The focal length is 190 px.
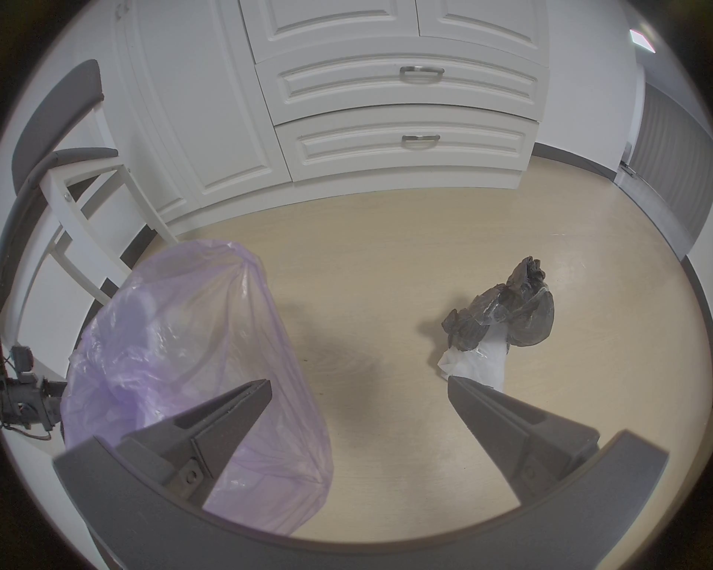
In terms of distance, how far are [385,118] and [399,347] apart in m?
0.549

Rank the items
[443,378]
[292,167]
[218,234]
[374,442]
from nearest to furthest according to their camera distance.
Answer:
1. [374,442]
2. [443,378]
3. [292,167]
4. [218,234]

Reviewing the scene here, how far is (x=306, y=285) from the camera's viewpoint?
400 mm

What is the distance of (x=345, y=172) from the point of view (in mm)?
543

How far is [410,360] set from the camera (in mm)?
279

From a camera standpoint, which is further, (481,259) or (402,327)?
(481,259)

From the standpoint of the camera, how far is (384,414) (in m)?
0.238

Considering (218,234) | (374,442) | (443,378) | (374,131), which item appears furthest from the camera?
(218,234)

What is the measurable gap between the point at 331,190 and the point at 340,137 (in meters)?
0.179

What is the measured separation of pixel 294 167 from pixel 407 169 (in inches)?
13.80

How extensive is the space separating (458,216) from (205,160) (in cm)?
80.2

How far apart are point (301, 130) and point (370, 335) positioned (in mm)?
549

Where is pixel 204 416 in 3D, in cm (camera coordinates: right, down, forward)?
(-5.1, 4.4, 4.6)

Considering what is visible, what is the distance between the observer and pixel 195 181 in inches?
19.92

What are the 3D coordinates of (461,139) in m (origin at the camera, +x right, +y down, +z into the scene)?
(0.302, -0.421, 0.432)

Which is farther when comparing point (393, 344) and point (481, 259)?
point (481, 259)

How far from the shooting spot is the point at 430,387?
0.818 ft

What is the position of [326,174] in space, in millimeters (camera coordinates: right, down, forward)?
(-94, -344, 546)

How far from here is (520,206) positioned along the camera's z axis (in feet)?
1.584

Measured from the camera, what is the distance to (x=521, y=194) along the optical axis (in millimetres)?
526

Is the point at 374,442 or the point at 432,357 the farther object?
the point at 432,357

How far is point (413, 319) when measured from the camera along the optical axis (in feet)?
1.047

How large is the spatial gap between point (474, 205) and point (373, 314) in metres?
0.463
